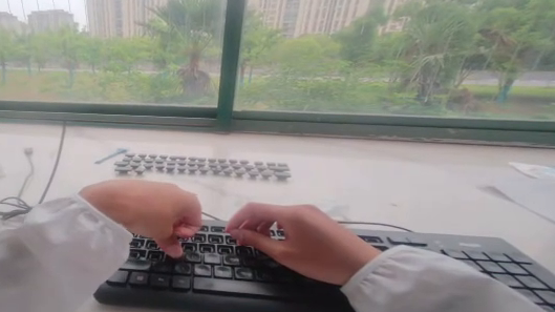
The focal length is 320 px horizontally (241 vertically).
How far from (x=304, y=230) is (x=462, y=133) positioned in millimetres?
800

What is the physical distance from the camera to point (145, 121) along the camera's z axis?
924mm

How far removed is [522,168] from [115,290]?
80.2cm

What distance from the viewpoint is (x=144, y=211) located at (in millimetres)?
243

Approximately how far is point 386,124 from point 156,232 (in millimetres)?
772

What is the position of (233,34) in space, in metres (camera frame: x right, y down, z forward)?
(-0.096, -0.366, 0.750)

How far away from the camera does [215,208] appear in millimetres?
476

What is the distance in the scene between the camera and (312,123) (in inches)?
35.91

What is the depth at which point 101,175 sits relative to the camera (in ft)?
1.670

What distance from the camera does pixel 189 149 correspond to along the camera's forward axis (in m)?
0.694

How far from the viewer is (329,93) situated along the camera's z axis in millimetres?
5814

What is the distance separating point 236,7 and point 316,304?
0.735m

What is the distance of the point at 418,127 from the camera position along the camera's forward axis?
0.957 metres

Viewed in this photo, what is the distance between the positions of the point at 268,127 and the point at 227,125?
0.371 feet

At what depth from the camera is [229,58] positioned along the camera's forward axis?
76.8 cm

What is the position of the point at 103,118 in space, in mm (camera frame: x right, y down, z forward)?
(-511, -152, 881)

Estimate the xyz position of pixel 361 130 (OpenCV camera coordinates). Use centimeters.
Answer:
(19.3, -8.5, 94.2)
